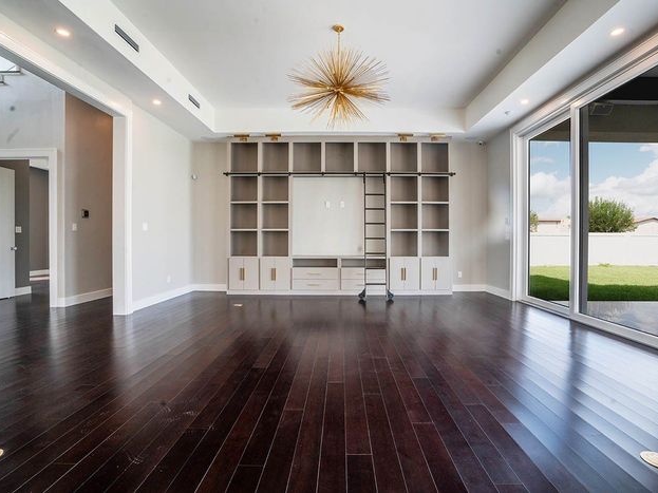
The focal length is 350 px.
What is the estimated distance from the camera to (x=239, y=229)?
21.3 feet

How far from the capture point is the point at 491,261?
6.46 m

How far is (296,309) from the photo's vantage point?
16.6 ft

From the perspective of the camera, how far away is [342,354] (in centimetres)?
301

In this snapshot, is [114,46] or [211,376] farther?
[114,46]

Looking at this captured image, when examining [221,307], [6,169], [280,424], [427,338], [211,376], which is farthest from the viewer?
[6,169]

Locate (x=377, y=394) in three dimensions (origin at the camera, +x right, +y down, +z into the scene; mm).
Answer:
(314, 946, 2198)

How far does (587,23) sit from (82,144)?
22.7 feet

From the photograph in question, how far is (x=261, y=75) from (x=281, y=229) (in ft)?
8.53

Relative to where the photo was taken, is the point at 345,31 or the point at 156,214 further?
the point at 156,214

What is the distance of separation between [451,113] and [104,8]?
510 centimetres

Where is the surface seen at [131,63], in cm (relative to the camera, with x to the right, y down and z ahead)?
(-214, -199, 384)

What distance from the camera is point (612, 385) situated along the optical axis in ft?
7.45

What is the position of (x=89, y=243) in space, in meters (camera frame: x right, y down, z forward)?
(-3.96, -0.05, 5.88)

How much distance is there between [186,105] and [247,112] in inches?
49.9

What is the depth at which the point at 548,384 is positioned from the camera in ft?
7.56

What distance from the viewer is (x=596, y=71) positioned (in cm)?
376

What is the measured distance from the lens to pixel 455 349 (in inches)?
122

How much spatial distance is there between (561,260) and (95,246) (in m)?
7.29

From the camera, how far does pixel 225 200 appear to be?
691cm

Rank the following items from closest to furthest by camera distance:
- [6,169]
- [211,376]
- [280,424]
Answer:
[280,424] < [211,376] < [6,169]

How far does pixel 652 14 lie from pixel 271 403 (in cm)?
427
